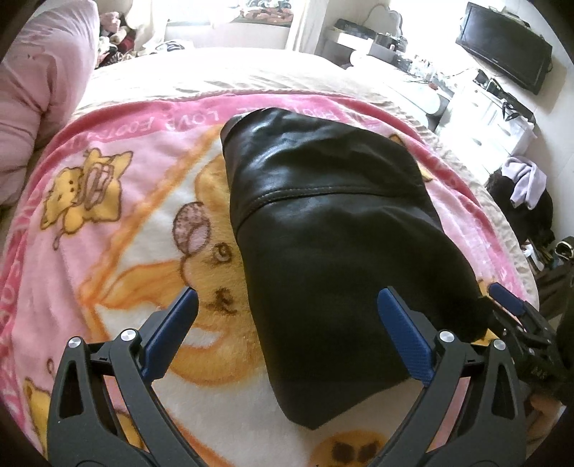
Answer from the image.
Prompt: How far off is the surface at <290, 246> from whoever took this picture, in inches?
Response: 5.6 in

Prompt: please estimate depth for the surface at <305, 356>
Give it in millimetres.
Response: 111 mm

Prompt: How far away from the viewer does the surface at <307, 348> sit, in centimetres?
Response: 11.3 cm

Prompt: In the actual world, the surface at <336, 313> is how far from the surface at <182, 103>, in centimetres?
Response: 53.6 cm

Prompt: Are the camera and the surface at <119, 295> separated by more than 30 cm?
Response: No

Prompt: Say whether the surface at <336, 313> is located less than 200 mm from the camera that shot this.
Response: Yes

